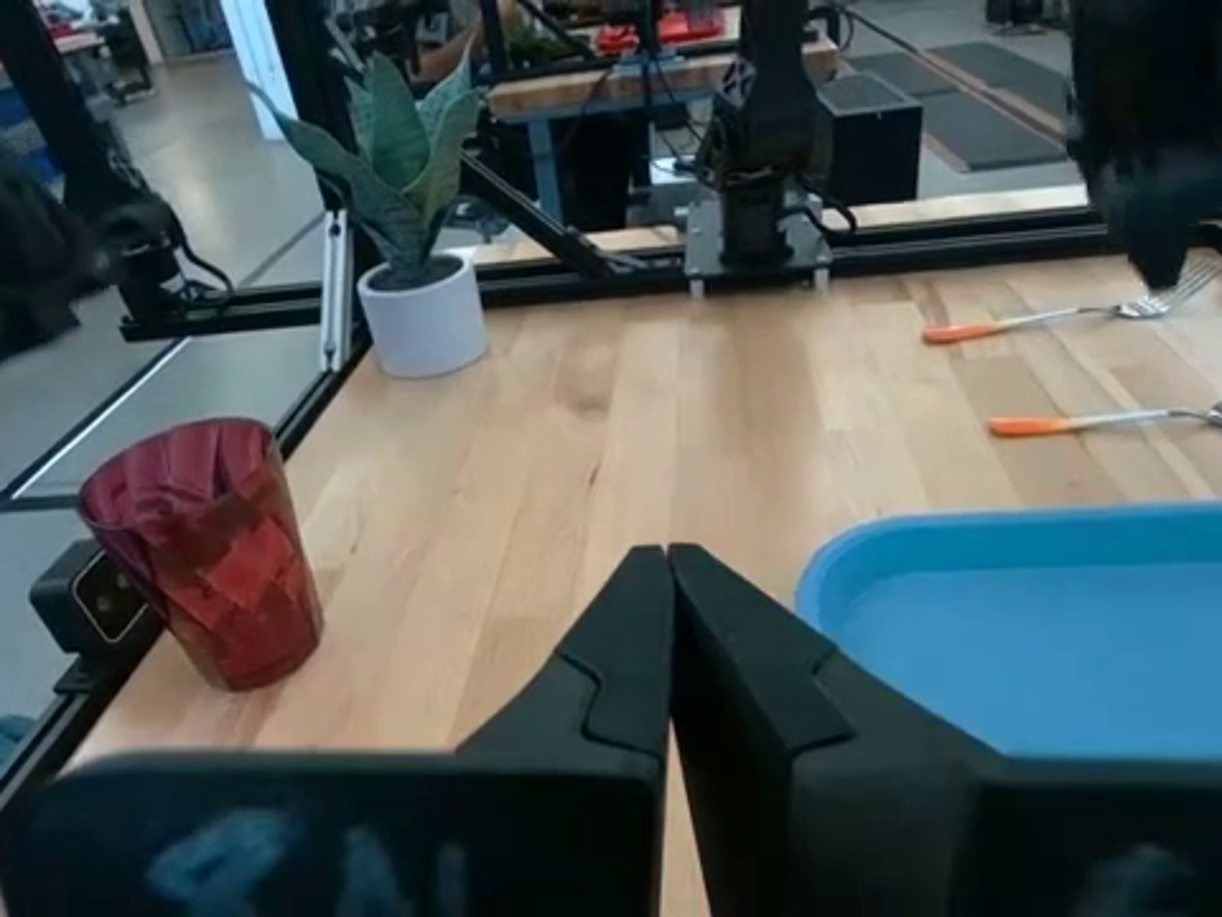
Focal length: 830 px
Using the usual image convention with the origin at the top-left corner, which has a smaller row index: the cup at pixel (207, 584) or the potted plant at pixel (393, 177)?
the potted plant
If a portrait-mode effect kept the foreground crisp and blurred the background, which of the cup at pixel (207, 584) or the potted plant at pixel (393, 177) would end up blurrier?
the potted plant
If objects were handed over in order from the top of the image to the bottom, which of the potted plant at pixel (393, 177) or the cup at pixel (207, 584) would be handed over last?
the cup
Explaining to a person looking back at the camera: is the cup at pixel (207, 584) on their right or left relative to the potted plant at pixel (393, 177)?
right
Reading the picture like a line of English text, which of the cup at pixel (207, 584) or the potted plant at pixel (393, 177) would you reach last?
the potted plant
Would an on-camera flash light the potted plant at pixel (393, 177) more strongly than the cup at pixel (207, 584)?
no
